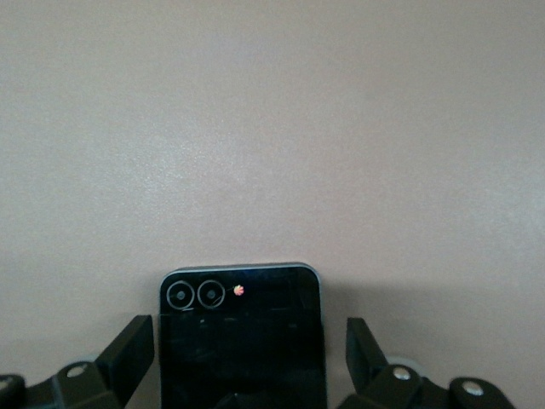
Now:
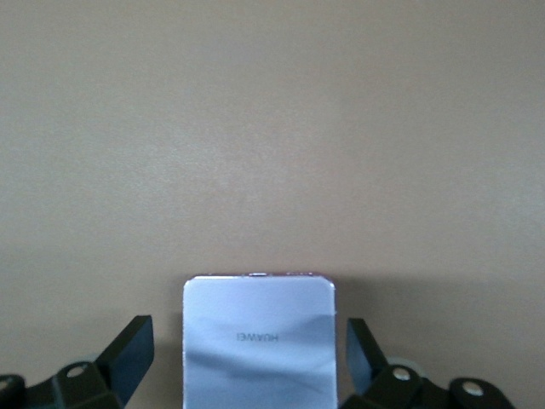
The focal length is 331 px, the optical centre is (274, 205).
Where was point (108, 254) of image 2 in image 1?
[109, 256]
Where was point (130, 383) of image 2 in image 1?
on the gripper
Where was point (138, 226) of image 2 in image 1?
[144, 225]
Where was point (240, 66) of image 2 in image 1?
[258, 55]
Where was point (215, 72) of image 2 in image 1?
[231, 61]
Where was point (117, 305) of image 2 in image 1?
[119, 314]
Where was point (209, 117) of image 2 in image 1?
[225, 107]
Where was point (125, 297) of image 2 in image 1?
[128, 305]
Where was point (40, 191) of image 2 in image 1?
[32, 185]
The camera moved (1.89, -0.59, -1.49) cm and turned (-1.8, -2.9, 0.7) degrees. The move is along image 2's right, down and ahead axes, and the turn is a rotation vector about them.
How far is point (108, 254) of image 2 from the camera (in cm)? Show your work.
Match in image 1: (109, 256)
Lens distortion: small
With the camera's turn undone = (109, 256) rotated by (1.8, 2.9, -0.7) degrees = (131, 246)
Disparity in x = 131 - 108 = 23 px
Pixels from centre = 131 - 274 = -143 px
Depth = (focal length * move right - pixels from centre * move ahead) / disparity = (331 * 1.89 - (-143) * (-1.49)) / 23 = (625.59 - 213.07) / 23 = 412.52 / 23 = 17.9 cm
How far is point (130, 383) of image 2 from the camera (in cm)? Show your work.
Match in image 1: it moves with the camera, so can't triangulate
Depth by eye ~ 12.7 cm
